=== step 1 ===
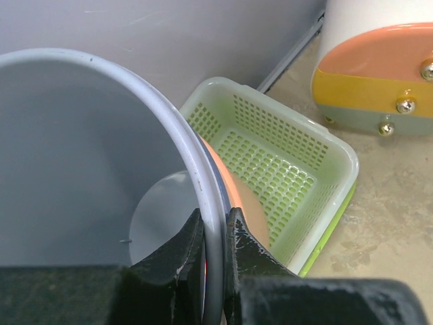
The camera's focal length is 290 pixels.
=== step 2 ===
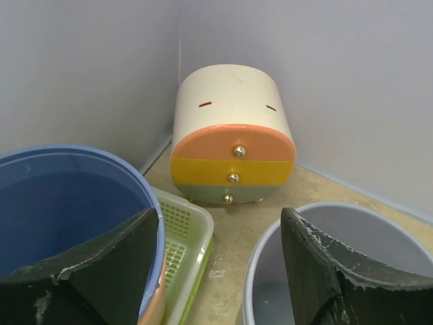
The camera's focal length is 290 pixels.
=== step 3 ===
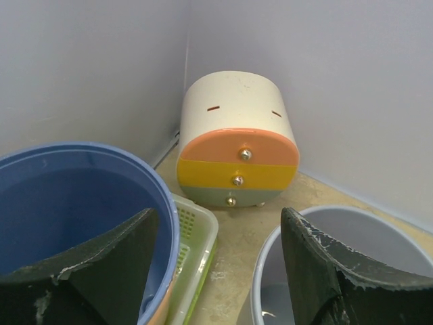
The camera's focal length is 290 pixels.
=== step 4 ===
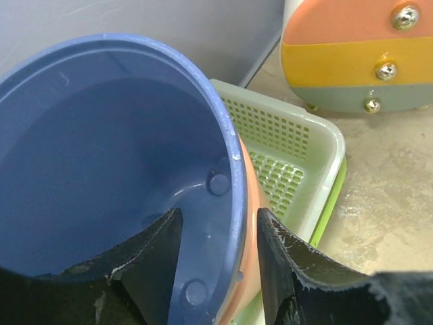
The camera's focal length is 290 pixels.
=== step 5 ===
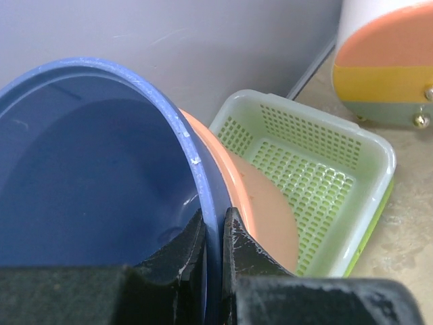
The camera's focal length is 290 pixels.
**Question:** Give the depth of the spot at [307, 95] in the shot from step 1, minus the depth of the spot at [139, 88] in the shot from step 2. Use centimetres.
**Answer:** -7.9 cm

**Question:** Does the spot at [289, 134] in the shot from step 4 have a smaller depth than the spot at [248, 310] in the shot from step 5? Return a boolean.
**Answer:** false

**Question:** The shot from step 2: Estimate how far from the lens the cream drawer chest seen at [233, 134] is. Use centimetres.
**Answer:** 46.4 cm

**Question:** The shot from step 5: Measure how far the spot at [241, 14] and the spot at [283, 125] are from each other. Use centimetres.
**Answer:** 17.4 cm

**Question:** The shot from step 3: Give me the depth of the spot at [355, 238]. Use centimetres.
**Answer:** 41.1 cm

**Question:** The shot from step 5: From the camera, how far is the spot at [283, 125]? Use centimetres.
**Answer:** 46.6 cm

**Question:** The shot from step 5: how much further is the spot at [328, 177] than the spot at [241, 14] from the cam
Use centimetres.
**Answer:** 6.8 cm

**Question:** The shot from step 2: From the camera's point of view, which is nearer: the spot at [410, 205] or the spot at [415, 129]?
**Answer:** the spot at [415, 129]

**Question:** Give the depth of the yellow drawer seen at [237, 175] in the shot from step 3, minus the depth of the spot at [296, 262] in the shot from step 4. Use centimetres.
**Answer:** 46.6 cm

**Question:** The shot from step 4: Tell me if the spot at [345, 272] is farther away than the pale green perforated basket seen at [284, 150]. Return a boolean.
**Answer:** false

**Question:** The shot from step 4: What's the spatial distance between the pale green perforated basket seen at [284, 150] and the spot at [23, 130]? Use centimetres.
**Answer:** 31.4 cm

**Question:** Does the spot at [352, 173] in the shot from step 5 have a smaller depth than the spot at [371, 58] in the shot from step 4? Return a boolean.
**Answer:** false

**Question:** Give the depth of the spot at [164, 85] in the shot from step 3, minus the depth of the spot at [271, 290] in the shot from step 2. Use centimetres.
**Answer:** 11.3 cm

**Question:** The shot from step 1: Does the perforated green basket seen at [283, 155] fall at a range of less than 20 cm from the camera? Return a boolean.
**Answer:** false

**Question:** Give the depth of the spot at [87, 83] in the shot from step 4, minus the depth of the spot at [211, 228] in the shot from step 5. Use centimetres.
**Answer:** 12.6 cm

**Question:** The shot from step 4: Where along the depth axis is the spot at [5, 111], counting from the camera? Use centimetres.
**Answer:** 23.6 cm

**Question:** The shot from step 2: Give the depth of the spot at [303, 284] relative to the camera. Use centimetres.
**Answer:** 9.7 cm

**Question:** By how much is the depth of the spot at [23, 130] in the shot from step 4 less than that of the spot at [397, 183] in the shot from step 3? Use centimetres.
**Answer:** 41.0 cm

